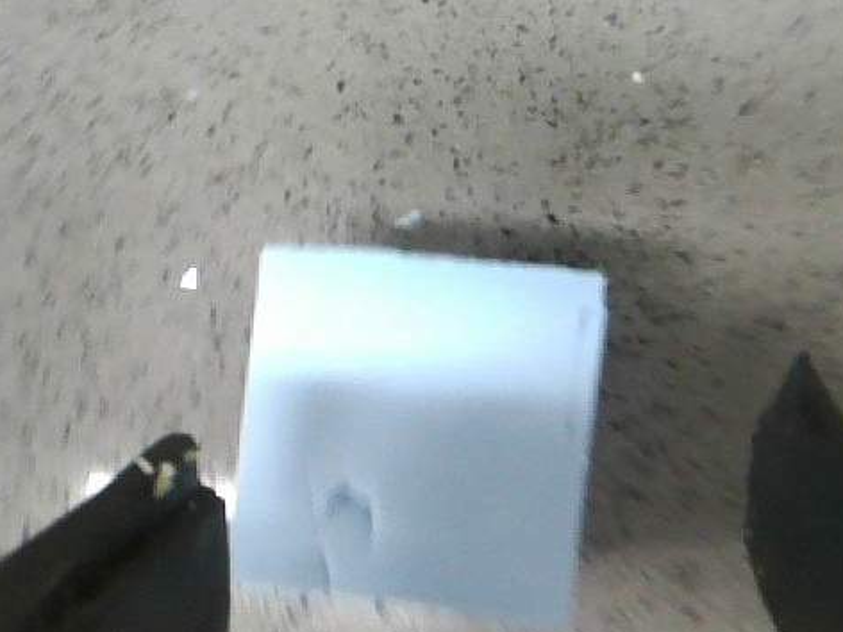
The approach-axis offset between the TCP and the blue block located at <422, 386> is 31mm.
